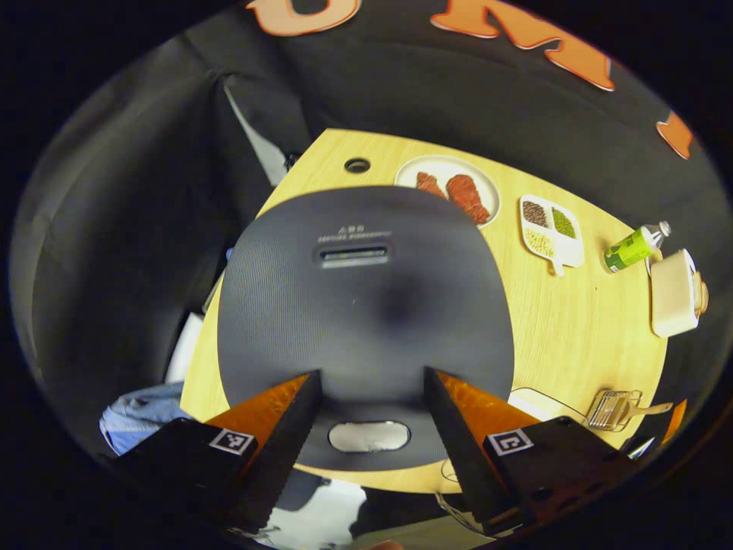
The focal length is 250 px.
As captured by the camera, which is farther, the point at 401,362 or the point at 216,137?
the point at 216,137

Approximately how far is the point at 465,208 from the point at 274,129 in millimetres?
779

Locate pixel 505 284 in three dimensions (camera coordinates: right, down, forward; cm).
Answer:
(22.6, 1.7, 35.2)

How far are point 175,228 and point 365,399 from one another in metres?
0.774

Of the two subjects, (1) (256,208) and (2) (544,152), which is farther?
(1) (256,208)

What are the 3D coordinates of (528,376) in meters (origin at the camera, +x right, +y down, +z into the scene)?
(0.246, 0.174, 0.279)

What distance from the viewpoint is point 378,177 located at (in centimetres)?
45.9

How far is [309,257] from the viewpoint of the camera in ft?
0.559

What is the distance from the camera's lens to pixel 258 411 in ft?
0.306

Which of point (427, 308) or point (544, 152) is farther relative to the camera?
point (544, 152)

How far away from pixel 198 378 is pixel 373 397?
0.368 metres

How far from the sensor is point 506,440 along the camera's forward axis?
2.28 inches

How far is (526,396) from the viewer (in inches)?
9.91

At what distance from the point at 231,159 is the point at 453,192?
786 millimetres

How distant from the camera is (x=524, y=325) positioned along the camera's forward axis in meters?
0.318

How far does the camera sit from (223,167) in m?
0.684

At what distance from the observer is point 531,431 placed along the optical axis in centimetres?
5.8
